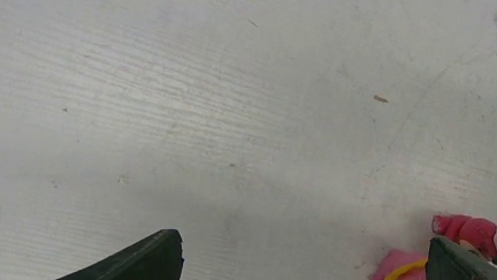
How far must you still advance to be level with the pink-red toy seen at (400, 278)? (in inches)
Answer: Roughly 3.0 in.
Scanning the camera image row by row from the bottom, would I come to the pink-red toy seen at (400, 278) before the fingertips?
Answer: Yes.
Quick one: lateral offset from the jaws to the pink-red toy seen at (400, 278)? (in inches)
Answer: 2.5 in to the right.
